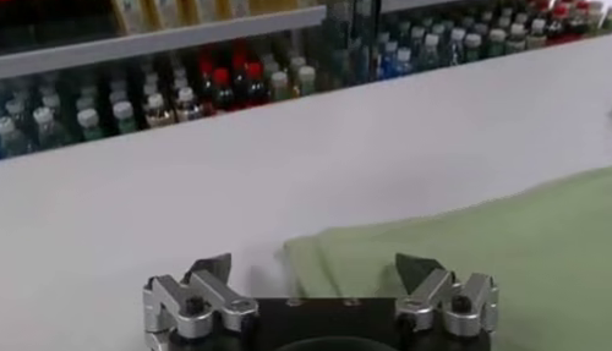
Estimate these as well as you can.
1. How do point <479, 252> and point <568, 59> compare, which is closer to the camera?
Point <479, 252>.
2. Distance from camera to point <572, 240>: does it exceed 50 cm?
No.
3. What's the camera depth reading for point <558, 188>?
28.1 cm.
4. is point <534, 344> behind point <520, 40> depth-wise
No.
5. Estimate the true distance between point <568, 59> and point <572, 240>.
29.6 cm.
